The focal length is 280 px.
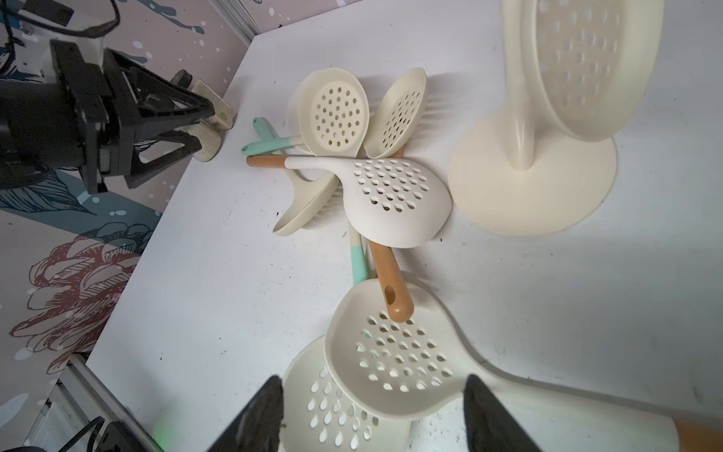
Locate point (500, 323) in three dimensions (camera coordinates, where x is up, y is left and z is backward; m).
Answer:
(-0.075, -0.115, -0.229)

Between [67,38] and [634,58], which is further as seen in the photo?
[67,38]

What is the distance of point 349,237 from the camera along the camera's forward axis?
308 millimetres

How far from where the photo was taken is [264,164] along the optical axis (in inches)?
16.80

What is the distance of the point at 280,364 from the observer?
1.024 ft

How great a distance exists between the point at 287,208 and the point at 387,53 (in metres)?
0.266

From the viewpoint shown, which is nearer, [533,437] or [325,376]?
[533,437]

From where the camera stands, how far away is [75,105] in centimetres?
20.8

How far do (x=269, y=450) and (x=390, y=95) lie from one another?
347 mm

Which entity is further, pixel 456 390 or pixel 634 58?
pixel 456 390

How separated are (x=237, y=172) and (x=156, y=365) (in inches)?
11.63

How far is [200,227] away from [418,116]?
397 millimetres

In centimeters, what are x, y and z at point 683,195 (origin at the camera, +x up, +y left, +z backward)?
(2.2, -24.2, -20.4)

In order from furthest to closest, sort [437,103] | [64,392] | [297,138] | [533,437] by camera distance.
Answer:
[64,392], [297,138], [437,103], [533,437]

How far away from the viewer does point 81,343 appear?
0.527 metres

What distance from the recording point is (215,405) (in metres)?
0.332

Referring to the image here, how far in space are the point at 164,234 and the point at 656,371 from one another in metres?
0.662

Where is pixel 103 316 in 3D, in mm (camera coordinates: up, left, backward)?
(-161, 491, -549)

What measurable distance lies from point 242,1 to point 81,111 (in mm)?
624

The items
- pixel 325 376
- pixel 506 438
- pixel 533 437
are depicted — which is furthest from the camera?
pixel 325 376

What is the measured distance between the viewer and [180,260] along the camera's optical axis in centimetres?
47.4

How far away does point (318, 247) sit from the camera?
349 millimetres

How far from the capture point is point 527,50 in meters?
0.132
